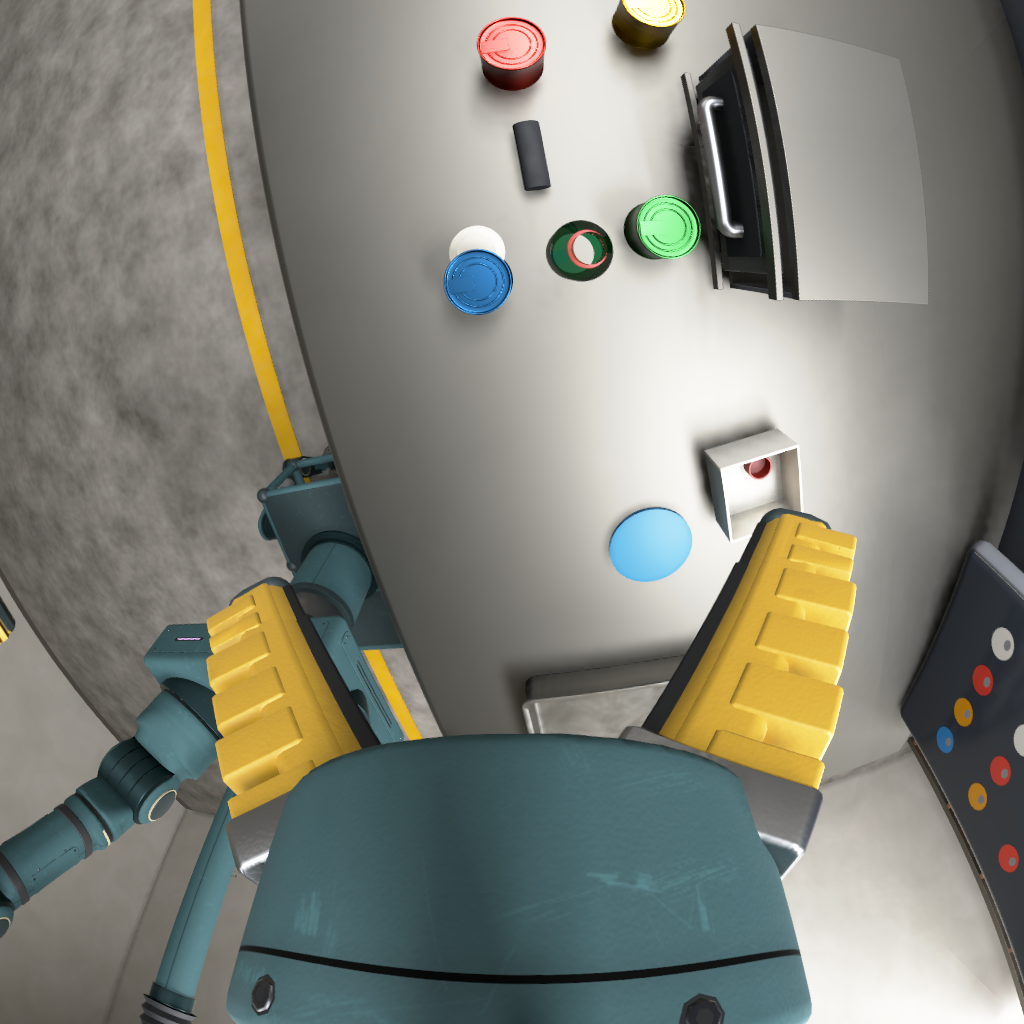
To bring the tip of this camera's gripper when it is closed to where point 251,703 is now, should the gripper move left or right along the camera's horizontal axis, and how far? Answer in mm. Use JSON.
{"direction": "left", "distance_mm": 49}

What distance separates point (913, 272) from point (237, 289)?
157.1 cm

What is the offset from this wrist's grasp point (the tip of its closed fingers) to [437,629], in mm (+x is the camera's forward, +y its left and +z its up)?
(556, 109, -146)

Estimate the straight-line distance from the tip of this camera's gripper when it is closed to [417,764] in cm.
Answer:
7.6

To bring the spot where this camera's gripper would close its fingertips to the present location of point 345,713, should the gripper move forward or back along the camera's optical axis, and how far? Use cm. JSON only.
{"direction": "back", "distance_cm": 4.4}

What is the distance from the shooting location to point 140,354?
1.290 m

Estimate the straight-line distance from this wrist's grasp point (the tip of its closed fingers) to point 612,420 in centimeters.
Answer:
43.7

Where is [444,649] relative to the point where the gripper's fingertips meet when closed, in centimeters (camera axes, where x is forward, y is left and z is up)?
(57.5, 10.2, -18.1)

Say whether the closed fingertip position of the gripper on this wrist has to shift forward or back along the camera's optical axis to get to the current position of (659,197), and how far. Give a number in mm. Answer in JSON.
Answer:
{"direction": "forward", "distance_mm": 241}

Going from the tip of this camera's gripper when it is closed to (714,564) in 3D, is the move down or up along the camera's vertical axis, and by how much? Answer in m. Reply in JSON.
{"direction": "down", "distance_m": 0.049}

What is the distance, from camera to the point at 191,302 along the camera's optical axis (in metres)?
1.219

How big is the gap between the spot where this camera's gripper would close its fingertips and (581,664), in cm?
62.9

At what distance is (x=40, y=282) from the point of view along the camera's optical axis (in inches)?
43.70

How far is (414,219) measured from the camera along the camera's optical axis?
42.2 centimetres

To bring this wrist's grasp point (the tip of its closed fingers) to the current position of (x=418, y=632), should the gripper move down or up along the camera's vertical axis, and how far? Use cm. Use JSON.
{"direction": "down", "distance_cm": 15.3}

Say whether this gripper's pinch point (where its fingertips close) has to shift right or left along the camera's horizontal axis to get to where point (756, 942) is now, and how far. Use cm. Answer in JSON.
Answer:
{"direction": "right", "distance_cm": 1.8}

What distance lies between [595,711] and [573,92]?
0.850 metres

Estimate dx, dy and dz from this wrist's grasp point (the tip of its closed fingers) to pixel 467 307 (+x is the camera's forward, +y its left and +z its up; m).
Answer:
(0.299, 0.043, 0.208)

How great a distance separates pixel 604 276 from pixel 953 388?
535 mm

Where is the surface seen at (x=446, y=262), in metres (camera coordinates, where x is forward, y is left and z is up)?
(0.444, 0.066, 0.252)
